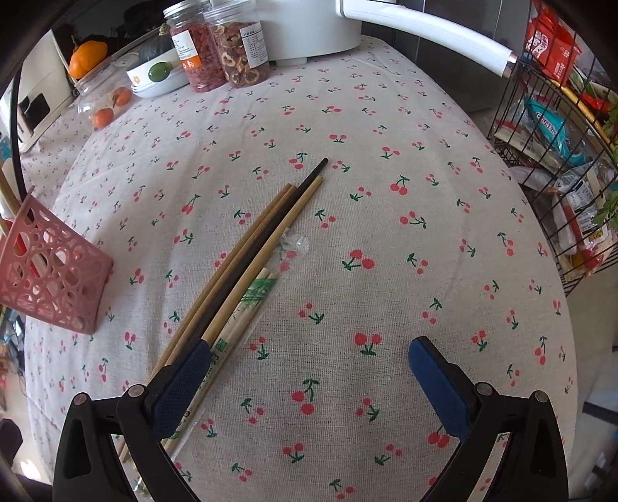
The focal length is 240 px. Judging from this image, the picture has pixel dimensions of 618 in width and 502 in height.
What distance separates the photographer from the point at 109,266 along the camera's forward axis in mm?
141

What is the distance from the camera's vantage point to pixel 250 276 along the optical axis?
12.7 cm

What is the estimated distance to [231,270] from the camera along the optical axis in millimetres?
130

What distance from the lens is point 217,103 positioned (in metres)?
0.205

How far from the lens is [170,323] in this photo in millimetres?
124

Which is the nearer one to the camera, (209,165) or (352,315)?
(352,315)

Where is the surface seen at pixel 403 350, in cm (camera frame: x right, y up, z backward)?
(4.7, -4.0, -11.0)

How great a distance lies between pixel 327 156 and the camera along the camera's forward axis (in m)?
0.161

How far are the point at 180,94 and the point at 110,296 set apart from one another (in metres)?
0.293

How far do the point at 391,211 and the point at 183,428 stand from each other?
0.595ft

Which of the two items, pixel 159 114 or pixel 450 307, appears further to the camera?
pixel 159 114

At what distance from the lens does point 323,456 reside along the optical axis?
0.302 feet

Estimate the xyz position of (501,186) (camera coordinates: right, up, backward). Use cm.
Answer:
(15.8, 7.0, -14.0)

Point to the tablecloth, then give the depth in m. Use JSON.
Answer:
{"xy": [386, 215], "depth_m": 0.139}

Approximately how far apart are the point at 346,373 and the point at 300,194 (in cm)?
11.0

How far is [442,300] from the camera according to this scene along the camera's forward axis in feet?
0.382

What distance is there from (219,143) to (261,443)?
22.4 centimetres

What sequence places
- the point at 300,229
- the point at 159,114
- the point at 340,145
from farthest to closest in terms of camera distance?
the point at 159,114 → the point at 340,145 → the point at 300,229
